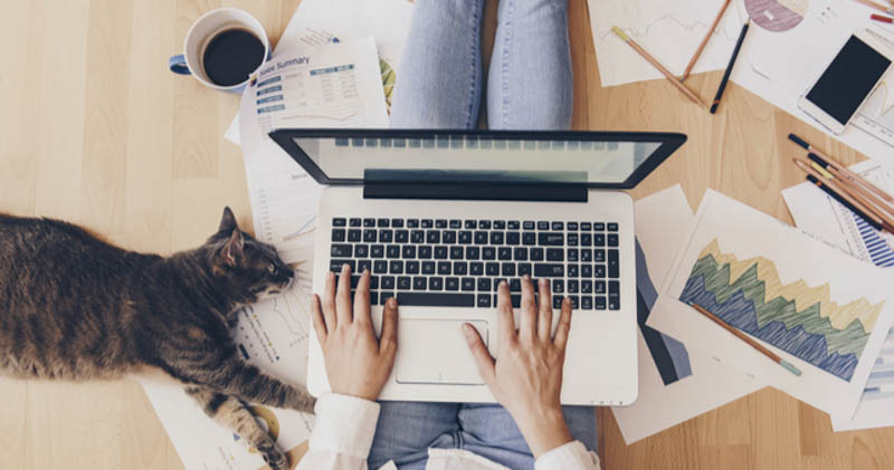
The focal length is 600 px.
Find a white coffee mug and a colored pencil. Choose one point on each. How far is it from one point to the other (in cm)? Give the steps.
White coffee mug: at (206, 37), depth ≈ 80.5 cm
Colored pencil: at (748, 339), depth ≈ 76.3 cm
Gap in the image plane ≈ 81.4 cm
Depth gap = 80.5 - 76.3 = 4.2 cm
Total distance = √(gap in the image plane² + depth gap²) = √(81.4² + 4.2²) = 81.5 cm
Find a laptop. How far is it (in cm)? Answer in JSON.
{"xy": [484, 242], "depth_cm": 67.5}
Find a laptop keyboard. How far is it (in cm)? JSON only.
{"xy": [479, 260], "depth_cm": 67.3}
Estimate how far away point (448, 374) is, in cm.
66.5
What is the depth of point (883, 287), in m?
0.757
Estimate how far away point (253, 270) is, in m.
0.768
